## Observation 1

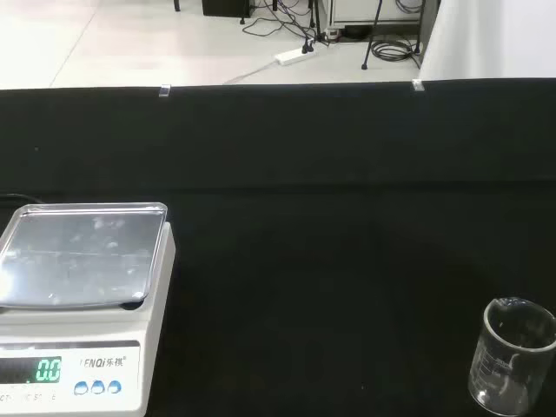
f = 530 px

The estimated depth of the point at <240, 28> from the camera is 3.0 meters.
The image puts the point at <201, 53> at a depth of 2.8 meters.
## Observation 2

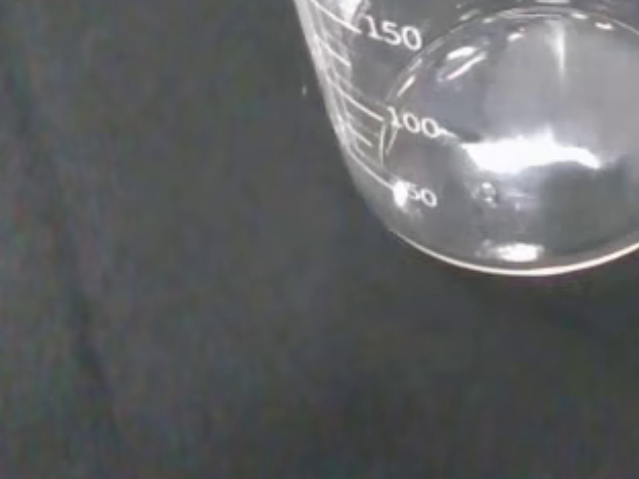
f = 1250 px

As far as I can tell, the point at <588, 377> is 0.2 meters from the camera.
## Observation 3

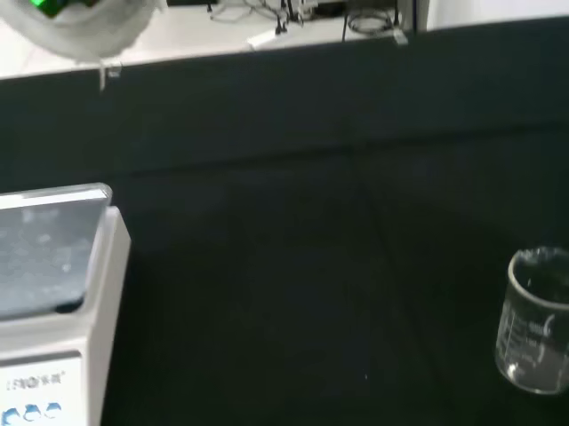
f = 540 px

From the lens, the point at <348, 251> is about 0.6 meters away.
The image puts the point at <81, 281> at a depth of 0.5 meters.
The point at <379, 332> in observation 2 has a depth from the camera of 0.2 meters.
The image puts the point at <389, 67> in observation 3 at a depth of 0.9 meters.
